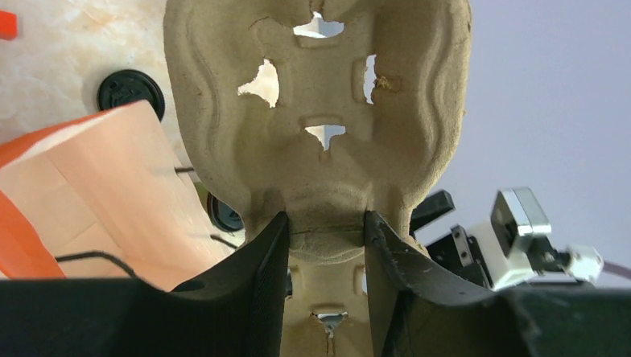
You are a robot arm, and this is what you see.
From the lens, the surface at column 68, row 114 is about 46 centimeters away.
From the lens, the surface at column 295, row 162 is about 15 centimeters away.
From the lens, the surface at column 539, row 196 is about 70 centimeters away.
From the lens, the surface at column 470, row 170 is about 77 centimeters away.
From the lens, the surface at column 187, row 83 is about 12 centimeters away.
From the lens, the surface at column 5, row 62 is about 41 centimeters away.
